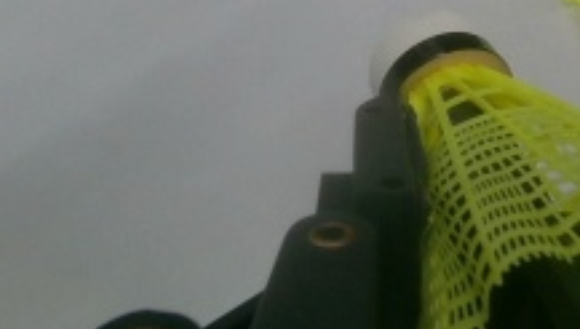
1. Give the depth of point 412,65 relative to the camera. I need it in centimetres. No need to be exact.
11 centimetres
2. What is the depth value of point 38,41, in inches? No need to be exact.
9 inches
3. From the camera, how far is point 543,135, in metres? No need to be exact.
0.08 metres
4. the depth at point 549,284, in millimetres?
65 millimetres
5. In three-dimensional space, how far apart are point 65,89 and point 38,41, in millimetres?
23 millimetres
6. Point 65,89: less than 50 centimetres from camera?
yes
